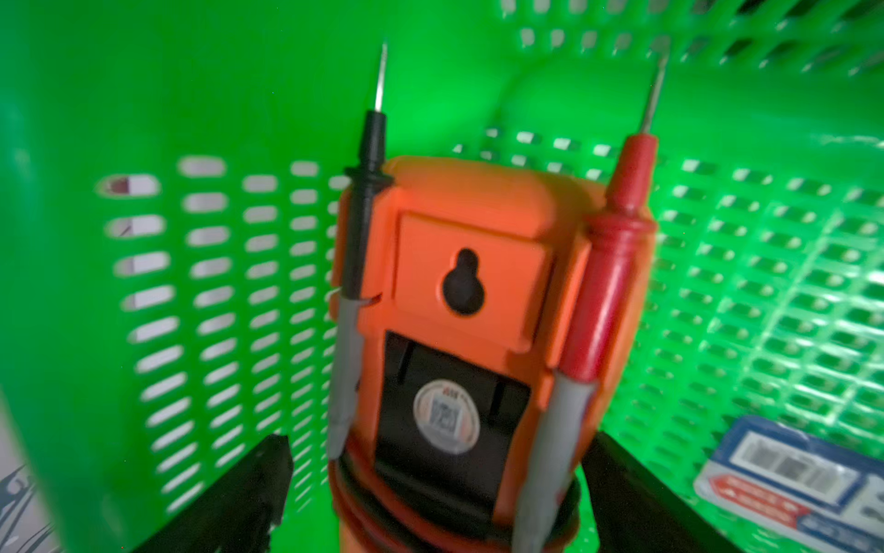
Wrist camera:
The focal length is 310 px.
How far must the fingertips go to be at the black probe at (363, 214)? [millimetres] Tell me briefly.
=> Close to 68 mm.
how far to strafe and how far to raise or lower to aim at the red probe at (618, 238)
[millimetres] Answer in a sentence.
=> Slide 36 mm to the right and 65 mm up.
What is the depth gap between the gripper fingertips and the orange multimeter at (469, 230), along the approach direction only? [millimetres] Tell me briefly.
=> Looks like 11 mm.
Calculate the gripper-frame translation, excluding approach, that aligns the gripper with the orange multimeter at (469, 230). [millimetres] Tell me briefly.
=> Just 8 mm to the right and 61 mm up.
